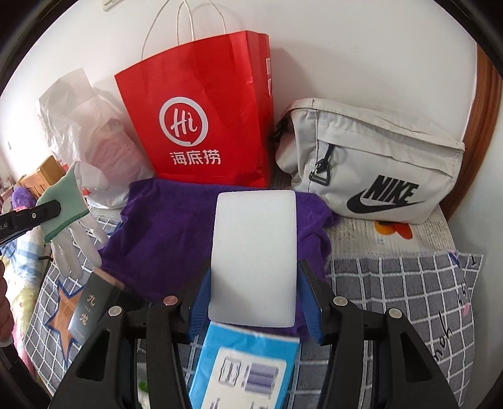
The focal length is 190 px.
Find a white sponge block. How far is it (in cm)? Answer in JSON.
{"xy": [254, 253], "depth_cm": 10.7}
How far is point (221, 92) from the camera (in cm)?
21.2
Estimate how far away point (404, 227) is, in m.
0.28
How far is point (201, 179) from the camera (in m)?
0.34
